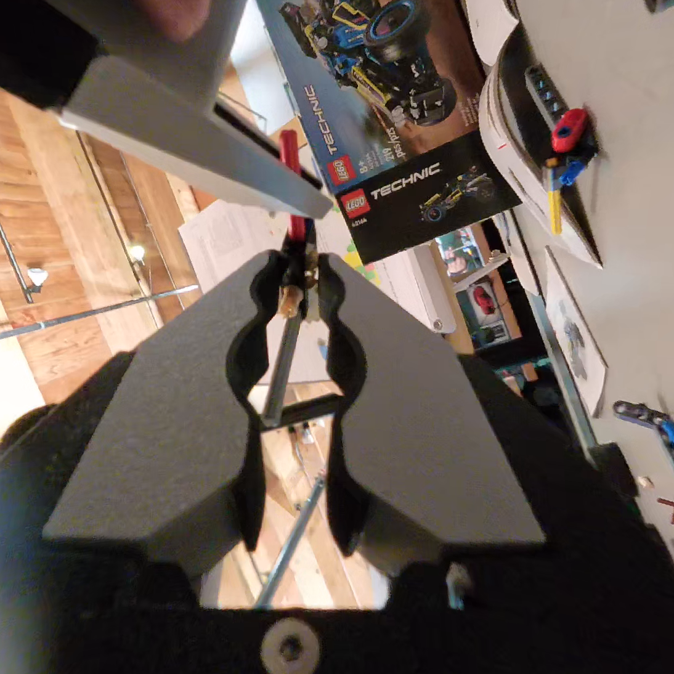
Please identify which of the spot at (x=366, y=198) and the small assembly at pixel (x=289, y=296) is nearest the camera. the small assembly at pixel (x=289, y=296)
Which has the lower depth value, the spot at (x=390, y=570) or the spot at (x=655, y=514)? the spot at (x=390, y=570)
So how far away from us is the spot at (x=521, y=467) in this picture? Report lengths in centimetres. 8 centimeters
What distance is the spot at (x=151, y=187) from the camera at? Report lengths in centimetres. 472 centimeters
